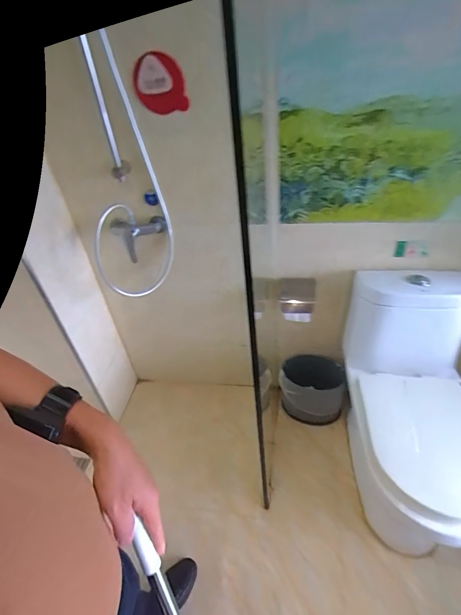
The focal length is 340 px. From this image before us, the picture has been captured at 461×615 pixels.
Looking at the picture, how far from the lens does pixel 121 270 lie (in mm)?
1362

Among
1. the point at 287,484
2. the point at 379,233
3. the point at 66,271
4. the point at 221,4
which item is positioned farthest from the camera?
the point at 287,484

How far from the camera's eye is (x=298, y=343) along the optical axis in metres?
1.52

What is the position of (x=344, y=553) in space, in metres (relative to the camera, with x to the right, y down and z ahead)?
(0.405, 0.875, 1.213)

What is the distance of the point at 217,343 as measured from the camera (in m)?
1.65

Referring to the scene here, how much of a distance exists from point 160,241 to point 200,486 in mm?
1000

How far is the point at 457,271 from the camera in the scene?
3.891ft

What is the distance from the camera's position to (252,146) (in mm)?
1045

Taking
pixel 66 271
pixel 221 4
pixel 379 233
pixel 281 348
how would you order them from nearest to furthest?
1. pixel 221 4
2. pixel 379 233
3. pixel 66 271
4. pixel 281 348

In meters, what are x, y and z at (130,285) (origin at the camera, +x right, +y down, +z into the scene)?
(-0.408, -0.090, 1.387)

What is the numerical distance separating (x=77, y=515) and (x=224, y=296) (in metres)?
1.18

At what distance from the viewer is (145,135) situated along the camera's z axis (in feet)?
3.58

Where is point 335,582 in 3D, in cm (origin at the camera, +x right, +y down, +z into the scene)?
(35.2, 92.4, 114.6)

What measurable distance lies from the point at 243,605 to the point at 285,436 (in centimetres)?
61.2

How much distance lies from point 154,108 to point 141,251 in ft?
1.57

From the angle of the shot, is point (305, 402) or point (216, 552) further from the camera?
point (305, 402)

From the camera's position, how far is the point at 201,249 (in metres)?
1.39

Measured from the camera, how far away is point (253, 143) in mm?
1032

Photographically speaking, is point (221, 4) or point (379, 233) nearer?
point (221, 4)

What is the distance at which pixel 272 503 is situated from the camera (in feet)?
4.43

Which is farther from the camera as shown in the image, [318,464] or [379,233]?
[318,464]

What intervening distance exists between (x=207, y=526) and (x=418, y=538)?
75.3 cm

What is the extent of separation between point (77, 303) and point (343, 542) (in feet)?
4.36
